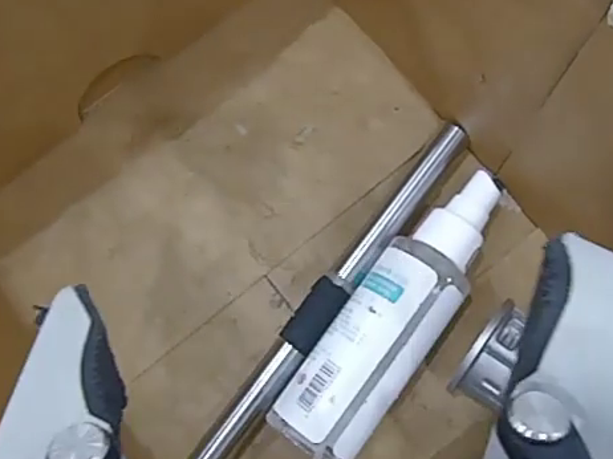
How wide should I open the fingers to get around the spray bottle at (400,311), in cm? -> 4.0 centimetres
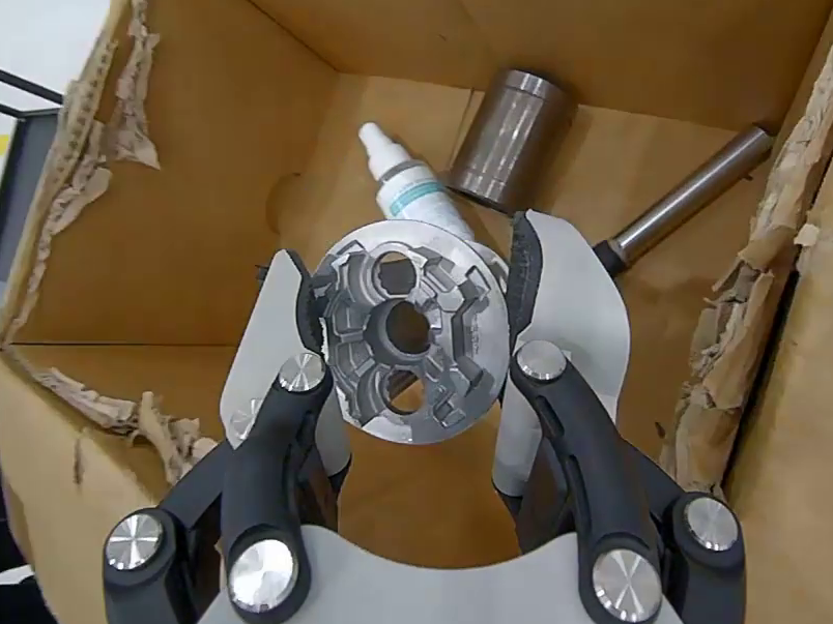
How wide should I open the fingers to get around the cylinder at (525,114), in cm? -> 4.6 centimetres
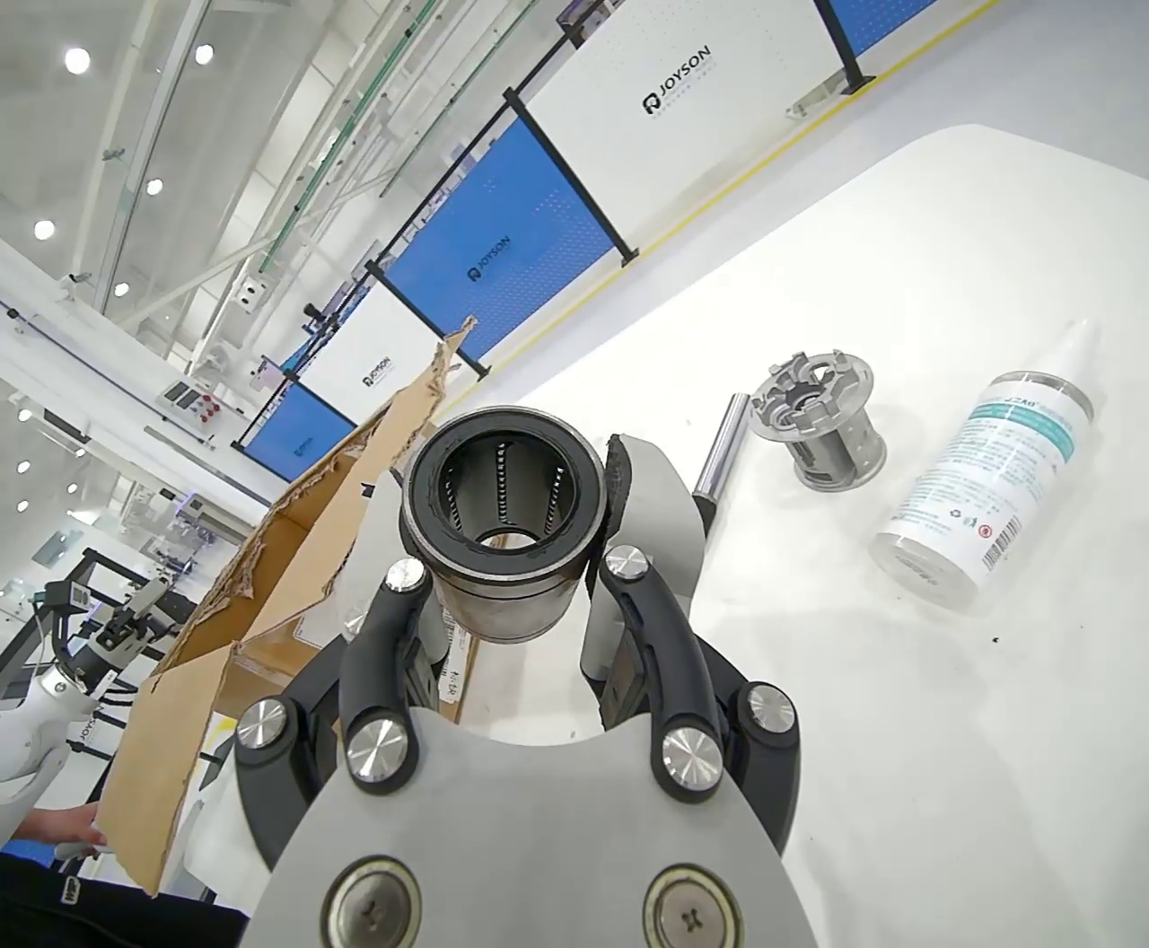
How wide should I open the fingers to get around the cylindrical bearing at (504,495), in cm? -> 4.6 centimetres
